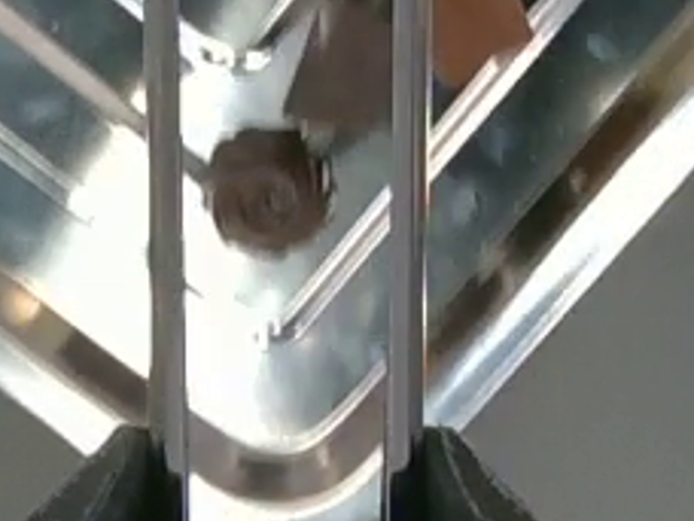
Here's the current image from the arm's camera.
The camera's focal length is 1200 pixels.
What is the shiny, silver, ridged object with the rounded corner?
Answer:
A metal tray
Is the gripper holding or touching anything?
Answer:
The gripper doesn't appear to be holding anything.
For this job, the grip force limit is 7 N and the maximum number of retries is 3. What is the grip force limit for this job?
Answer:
The grip force limit is 7 N.
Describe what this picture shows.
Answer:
A gripper's two long, thin fingers are over a shiny metal tray with a round dark brown item and other brown pieces on it, on a grey surface.
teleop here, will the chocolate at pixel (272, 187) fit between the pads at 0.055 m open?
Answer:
yes
